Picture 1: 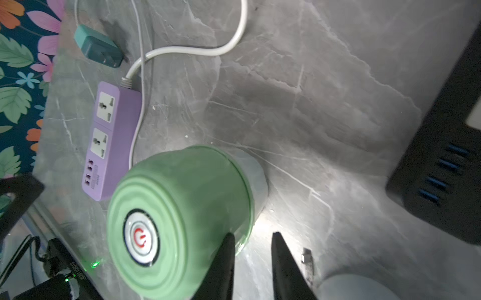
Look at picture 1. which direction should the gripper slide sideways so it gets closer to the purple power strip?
left
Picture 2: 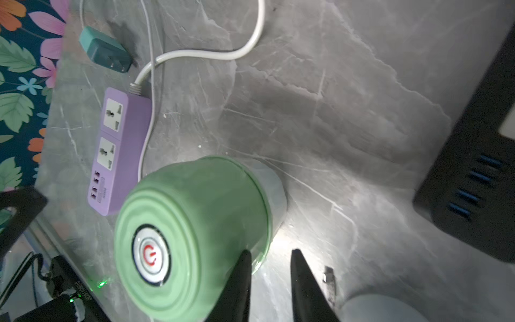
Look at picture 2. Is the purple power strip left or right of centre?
left
